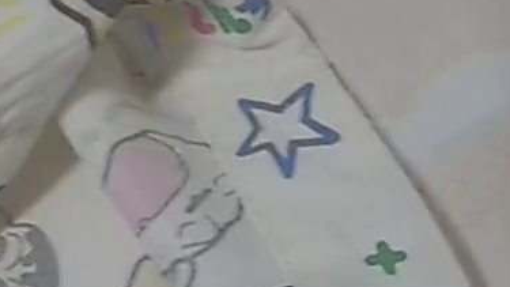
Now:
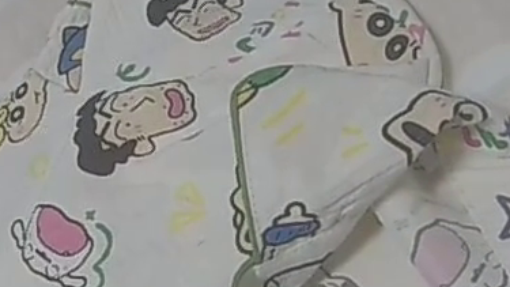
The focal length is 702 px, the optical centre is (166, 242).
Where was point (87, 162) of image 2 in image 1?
out of view
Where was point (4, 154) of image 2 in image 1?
out of view
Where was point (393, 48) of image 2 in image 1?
out of view
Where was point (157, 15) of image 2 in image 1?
out of view
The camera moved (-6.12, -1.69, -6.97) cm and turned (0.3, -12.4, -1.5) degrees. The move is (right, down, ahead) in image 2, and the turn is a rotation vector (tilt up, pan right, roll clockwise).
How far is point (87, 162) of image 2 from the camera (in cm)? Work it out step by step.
In image 1: out of view, so can't triangulate
Estimated depth ≈ 33.5 cm
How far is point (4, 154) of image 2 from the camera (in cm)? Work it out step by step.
In image 1: out of view, so can't triangulate
Estimated depth ≈ 37.1 cm
